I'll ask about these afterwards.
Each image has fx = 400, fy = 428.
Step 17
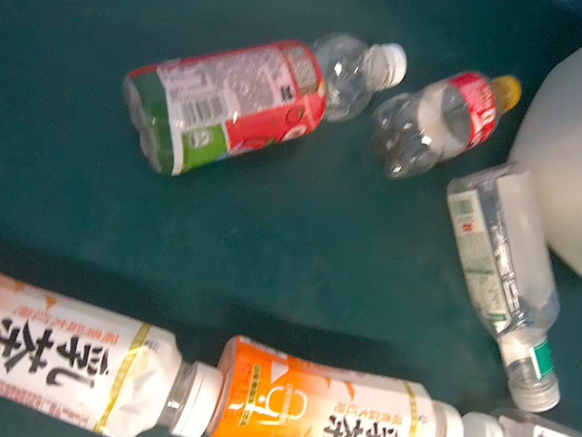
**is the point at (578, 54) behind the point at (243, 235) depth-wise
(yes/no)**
Yes.

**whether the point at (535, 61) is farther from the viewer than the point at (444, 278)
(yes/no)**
Yes.

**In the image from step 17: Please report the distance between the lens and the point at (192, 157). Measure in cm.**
About 26.5 cm from the camera.

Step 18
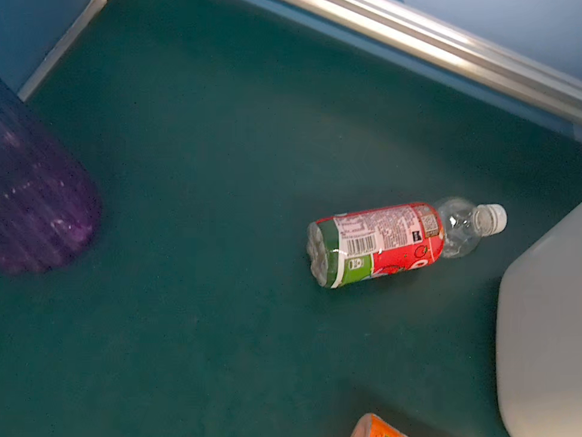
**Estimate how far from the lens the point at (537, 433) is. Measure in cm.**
28.6 cm, roughly.

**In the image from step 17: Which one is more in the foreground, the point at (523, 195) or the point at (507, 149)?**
The point at (523, 195) is closer.

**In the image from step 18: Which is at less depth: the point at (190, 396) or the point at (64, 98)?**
The point at (190, 396) is closer to the camera.

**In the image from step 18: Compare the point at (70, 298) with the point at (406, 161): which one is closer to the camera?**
Closer: the point at (70, 298)

